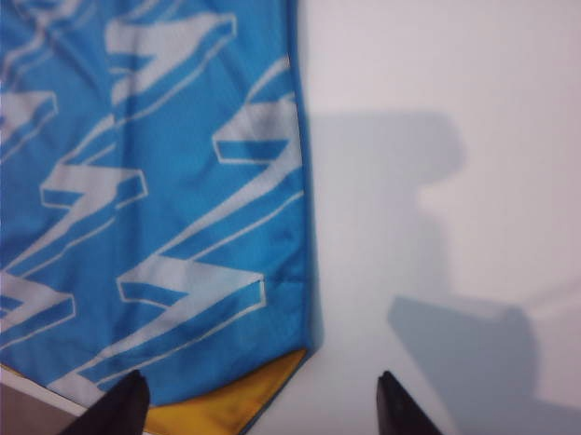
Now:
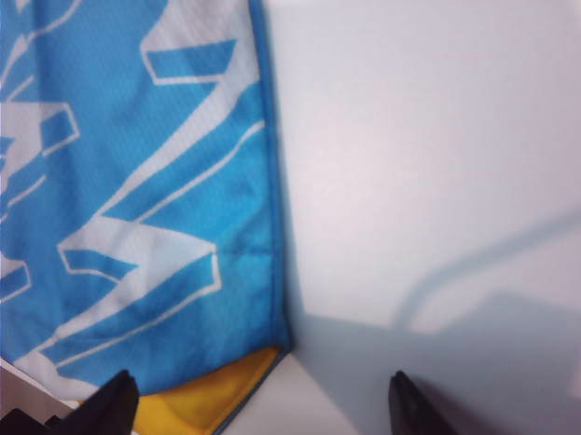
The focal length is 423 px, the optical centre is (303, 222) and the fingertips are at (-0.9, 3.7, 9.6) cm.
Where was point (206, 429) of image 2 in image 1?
[239, 425]
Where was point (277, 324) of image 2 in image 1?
[305, 332]
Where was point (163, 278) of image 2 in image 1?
[213, 302]
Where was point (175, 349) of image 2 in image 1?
[220, 357]
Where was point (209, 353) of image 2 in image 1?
[252, 355]
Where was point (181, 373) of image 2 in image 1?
[226, 375]
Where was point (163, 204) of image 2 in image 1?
[216, 246]
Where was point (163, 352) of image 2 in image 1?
[207, 361]
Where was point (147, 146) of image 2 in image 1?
[207, 204]
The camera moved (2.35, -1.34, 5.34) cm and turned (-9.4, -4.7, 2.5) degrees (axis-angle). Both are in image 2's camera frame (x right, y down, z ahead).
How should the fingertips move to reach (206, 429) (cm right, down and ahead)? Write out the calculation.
In image 1: (239, 425)
Lens distortion: small
Without the rotation = (239, 425) rotated by (9.4, 4.7, -2.5) degrees = (284, 346)
Parallax in y = 346 − 429 = -83 px
Pixels from centre = 346 − 222 = 124 px
Depth = (focal length × move down − pixels from centre × move ahead) ÷ parallax = (423 × (-1.34) − 124 × 5.34) ÷ (-83) = (-566.82 − 662.16) ÷ (-83) = -1228.98 ÷ (-83) = 14.8 cm
Right of the camera = (x − centre x) × depth ÷ focal length = (206 − 303) × 14.8 ÷ 423 = -3.4 cm
Down from the camera = (y − centre y) × depth ÷ focal length = (429 − 222) × 14.8 ÷ 423 = 7.2 cm
From the fingertips = (right, down, depth) − fingertips = (-3.4, 7.2, 14.8) − (-0.9, 3.7, 9.6) = (-2.5, 3.5, 5.2) cm
Between the fingers? no
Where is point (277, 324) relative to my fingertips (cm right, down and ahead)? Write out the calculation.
In image 1: (305, 332)
Lens distortion: small
Without the rotation = (305, 332) rotated by (9.4, 4.7, -2.5) degrees = (343, 260)
Parallax in x = 343 − 277 = 66 px
Pixels from centre = 343 − 303 = 40 px
Depth = (focal length × move right − pixels from centre × move ahead) ÷ parallax = (423 × 2.35 − 40 × 5.34) ÷ 66 = (994.05 − 213.6) ÷ 66 = 780.45 ÷ 66 = 11.8 cm
Right of the camera = (x − centre x) × depth ÷ focal length = (277 − 303) × 11.8 ÷ 423 = -0.7 cm
Down from the camera = (y − centre y) × depth ÷ focal length = (324 − 222) × 11.8 ÷ 423 = 2.8 cm
From the fingertips = (right, down, depth) − fingertips = (-0.7, 2.8, 11.8) − (-0.9, 3.7, 9.6) = (0.2, -0.9, 2.2) cm
Between the fingers? no
